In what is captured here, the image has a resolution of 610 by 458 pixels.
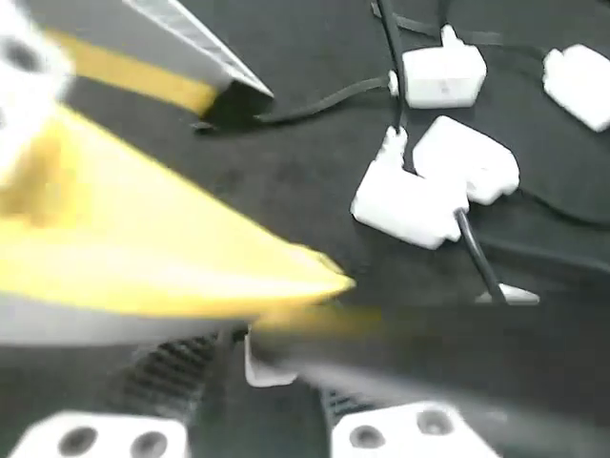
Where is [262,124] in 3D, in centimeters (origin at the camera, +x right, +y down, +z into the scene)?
(-2.3, -6.1, 27.2)

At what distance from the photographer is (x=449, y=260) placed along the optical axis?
23.1 cm

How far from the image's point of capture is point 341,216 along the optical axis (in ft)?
0.794

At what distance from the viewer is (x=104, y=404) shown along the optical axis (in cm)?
7.9

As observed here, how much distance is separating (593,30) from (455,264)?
240mm

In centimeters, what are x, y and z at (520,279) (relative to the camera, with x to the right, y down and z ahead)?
(11.5, 3.0, 22.7)

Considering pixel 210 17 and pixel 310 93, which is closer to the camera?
pixel 310 93

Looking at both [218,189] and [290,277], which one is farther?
[218,189]

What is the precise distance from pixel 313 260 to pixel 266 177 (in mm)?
176

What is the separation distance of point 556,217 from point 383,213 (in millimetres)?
102

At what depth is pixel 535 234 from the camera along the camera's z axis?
24.0cm

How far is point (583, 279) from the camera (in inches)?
8.98

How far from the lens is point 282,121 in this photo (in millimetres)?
274

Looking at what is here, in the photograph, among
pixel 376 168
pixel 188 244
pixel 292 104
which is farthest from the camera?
pixel 292 104

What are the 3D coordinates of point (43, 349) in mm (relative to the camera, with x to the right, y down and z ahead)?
(-120, 60, 204)

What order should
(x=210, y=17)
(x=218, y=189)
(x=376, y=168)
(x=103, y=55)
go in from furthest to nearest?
(x=210, y=17) → (x=218, y=189) → (x=376, y=168) → (x=103, y=55)

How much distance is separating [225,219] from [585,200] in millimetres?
255

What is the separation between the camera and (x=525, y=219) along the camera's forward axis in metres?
0.244

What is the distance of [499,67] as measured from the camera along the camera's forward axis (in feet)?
0.995

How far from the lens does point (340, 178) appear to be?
0.834ft

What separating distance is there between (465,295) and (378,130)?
113 millimetres

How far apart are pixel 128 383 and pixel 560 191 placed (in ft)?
0.843

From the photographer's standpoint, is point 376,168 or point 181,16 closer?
point 181,16
